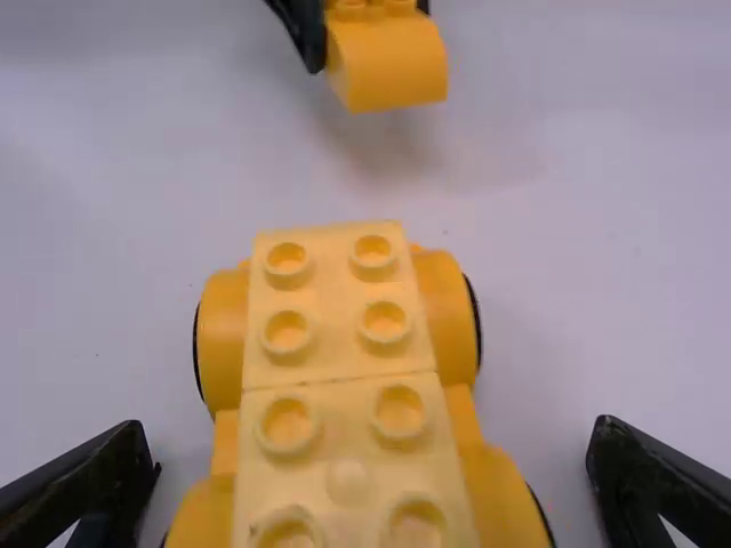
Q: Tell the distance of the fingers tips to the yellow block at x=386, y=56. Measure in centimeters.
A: Approximately 10.8 cm.
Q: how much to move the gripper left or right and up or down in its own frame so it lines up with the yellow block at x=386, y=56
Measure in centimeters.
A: 0.5 cm right and 7.5 cm up.
